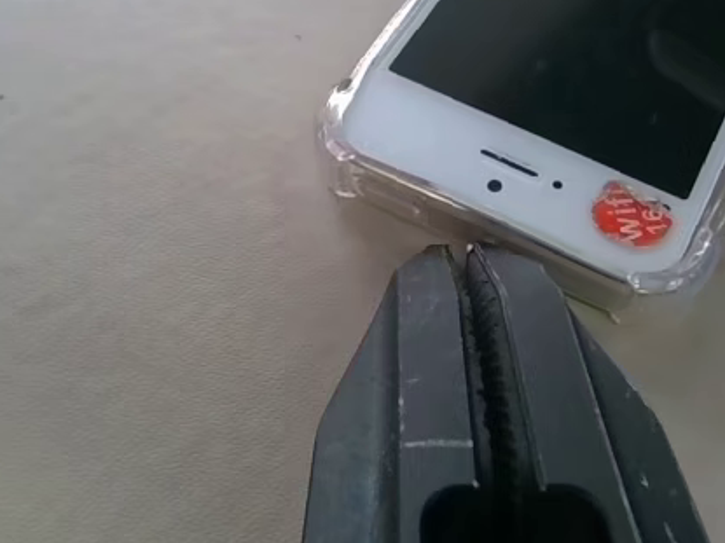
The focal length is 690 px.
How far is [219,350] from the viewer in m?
0.097

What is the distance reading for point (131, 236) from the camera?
10.6 centimetres

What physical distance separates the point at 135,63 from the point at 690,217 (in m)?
0.096

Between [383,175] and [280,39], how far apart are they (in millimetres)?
42

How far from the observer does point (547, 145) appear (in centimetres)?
9.8

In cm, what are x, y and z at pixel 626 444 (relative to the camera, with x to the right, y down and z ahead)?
(2.3, 1.5, 6.1)

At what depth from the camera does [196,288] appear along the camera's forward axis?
10.2 cm

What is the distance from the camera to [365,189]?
102 millimetres

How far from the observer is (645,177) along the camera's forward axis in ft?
0.313

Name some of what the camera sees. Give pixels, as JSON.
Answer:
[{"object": "clear plastic phone case", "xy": [362, 170]}]

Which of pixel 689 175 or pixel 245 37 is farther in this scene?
pixel 245 37

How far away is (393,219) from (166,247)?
35mm

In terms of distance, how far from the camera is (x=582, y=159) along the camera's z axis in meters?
0.097

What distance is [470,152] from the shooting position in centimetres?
9.8

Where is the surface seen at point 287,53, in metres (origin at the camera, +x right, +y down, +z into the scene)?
(-0.013, -0.039, 0.121)

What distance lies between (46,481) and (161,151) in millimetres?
53

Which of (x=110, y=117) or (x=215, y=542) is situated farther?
(x=110, y=117)
